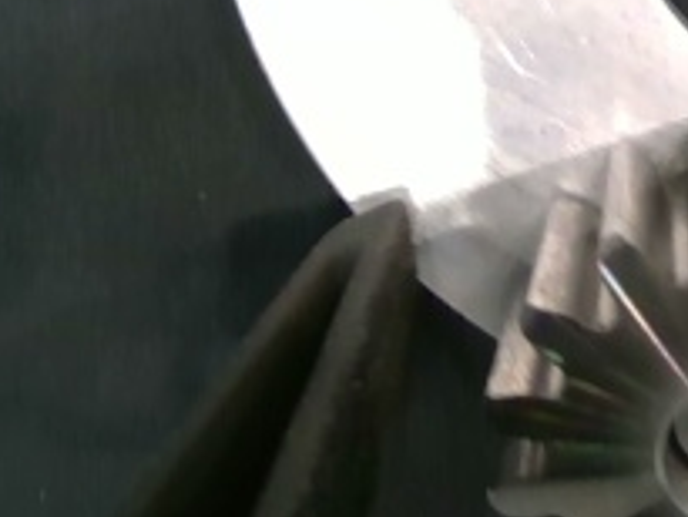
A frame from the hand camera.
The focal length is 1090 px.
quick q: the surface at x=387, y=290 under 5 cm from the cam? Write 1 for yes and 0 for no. 0
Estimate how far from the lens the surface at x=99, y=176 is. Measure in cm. It's 14.7 cm away.
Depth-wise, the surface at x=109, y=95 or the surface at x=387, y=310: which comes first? It looks like the surface at x=387, y=310 is nearer.
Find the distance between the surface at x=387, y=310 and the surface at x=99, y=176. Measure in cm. It's about 4.8 cm.
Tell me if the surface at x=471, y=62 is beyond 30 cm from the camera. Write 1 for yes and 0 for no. 0
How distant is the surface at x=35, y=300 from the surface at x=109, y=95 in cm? Estimated: 3.1 cm.
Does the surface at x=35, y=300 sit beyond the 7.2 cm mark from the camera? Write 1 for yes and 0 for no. 1
